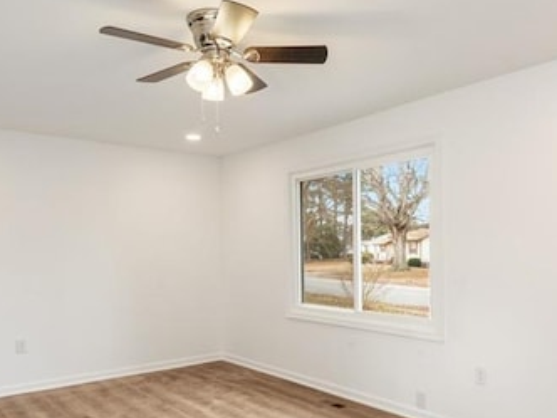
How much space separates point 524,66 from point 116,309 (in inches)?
171

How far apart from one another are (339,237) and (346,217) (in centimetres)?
21

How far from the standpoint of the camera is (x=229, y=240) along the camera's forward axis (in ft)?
19.6

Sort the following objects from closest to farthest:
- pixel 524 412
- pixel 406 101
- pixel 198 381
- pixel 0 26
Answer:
pixel 0 26 → pixel 524 412 → pixel 406 101 → pixel 198 381

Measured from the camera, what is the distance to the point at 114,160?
5.36 meters

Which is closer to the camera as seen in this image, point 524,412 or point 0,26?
point 0,26

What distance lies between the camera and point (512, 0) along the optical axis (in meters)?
2.38

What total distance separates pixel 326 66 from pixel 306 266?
243cm

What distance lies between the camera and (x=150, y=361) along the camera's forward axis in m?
5.39

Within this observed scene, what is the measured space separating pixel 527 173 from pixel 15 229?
14.4ft

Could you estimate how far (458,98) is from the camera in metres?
3.63

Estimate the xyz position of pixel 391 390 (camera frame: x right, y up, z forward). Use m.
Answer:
(0.93, -1.49, 3.94)

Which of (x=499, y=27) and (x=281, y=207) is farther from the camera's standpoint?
(x=281, y=207)

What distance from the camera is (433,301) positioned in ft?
12.1

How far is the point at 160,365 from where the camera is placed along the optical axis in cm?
544

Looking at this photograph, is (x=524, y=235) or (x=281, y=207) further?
(x=281, y=207)

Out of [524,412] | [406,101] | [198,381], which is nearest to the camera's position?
[524,412]

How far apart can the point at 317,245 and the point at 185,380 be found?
6.37ft

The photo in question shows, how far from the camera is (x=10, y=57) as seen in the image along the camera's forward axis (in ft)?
9.97

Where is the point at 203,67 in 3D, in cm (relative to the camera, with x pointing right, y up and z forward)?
(-35, 66, 238)

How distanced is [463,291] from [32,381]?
4.01 metres

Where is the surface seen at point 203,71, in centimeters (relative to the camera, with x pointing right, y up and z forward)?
(-35, 64, 239)

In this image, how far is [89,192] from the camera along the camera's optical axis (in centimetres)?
517
